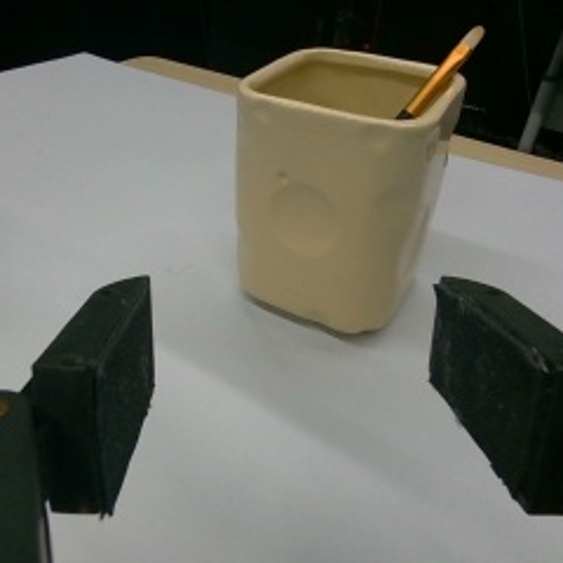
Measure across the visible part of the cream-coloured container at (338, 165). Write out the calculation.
Physical size ≈ 12.8 cm
Edges: (295, 315), (360, 55)
Apparent size = √((360 − 295)² + (315 − 55)²) = 268 px
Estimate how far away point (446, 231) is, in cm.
32.3
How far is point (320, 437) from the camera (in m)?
0.203
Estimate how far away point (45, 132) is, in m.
0.439
